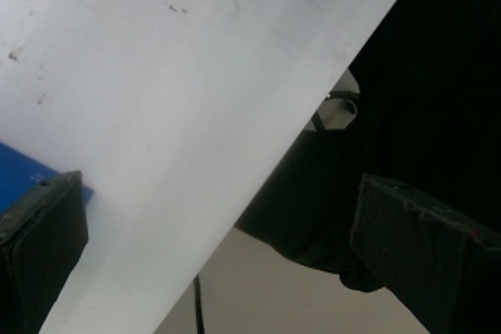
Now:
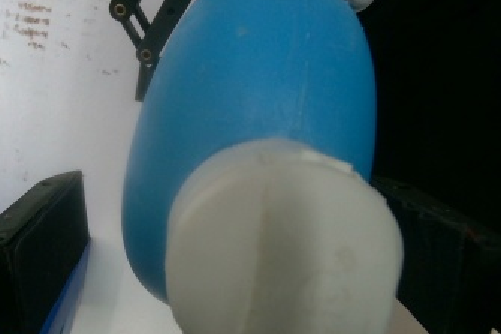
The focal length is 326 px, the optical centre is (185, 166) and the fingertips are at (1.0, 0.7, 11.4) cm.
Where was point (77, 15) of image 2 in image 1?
out of view
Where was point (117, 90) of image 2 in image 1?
[180, 33]
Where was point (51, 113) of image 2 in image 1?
[96, 34]
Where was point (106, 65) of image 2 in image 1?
out of view
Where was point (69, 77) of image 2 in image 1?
out of view
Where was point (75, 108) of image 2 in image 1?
[125, 38]
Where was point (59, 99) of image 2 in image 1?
[110, 21]
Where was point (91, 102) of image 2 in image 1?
[147, 37]
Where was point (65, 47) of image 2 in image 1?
out of view
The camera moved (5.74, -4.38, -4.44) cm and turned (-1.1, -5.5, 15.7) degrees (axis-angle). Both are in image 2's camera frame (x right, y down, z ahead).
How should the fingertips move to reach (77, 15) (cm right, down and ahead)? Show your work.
Same point in image 1: out of view, so can't triangulate
Depth ≈ 30.5 cm
Right of the camera ≈ -10.3 cm
Down from the camera ≈ -14.2 cm
From the fingertips = (right, down, depth) - fingertips = (-10.3, -14.2, 30.5) - (1.0, 0.7, 11.4) = (-11.3, -14.9, 19.1) cm
Is that point where the fingertips would close? no
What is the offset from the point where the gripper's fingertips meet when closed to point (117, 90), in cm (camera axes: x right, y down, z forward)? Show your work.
Same point in image 1: (180, 33)
Lens distortion: small
Corrected for the turn = (180, 33) rotated by (1.1, 5.5, -15.7) degrees = (174, 28)
Parallax in y = 28 - 90 = -62 px
Pixels from centre = 28 - 166 = -138 px
Depth = (focal length · move down - pixels from centre · move ahead) / parallax = (326 · (-4.38) - (-138) · (-4.44)) / (-62) = (-1427.88 - 612.72) / (-62) = -2040.6 / (-62) = 32.9 cm
Right of the camera = (x - centre x) · depth / focal length = (117 - 185) · 32.9 / 326 = -6.9 cm
Down from the camera = (y - centre y) · depth / focal length = (90 - 166) · 32.9 / 326 = -7.7 cm
From the fingertips = (right, down, depth) - fingertips = (-6.9, -7.7, 32.9) - (1.0, 0.7, 11.4) = (-7.9, -8.4, 21.5) cm
Is that point where the fingertips would close? no
